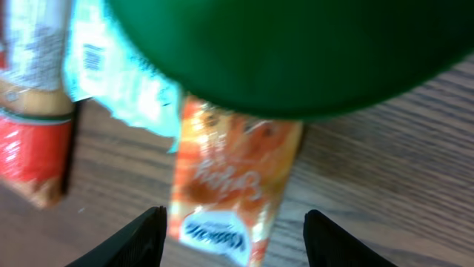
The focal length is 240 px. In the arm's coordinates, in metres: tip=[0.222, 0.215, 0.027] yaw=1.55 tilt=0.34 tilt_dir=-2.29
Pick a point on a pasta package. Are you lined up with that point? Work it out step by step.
Pasta package: at (238, 150)
Spot straight below the gripper: (239, 209)
Error right in the picture ≈ -0.002 m
Error up in the picture ≈ 0.026 m
Picture right, in the arm's axes = (cos(yaw), sin(yaw)) = (cos(1.55), sin(1.55)) = (0.021, 1.000)
Picture up, in the arm's axes = (-sin(yaw), cos(yaw)) = (-1.000, 0.021)
Move = error right × picture right + error up × picture up = -0.002 × (0.021, 1.000) + 0.026 × (-1.000, 0.021) = (-0.026, -0.001) m
Target = tip + move = (0.222, 0.215) + (-0.026, -0.001) = (0.196, 0.214) m
Length of the move = √((-0.026)² + (-0.001)²) = 0.026 m
Lined up (within 0.02 m)? 0.026 ≥ 0.02, so no
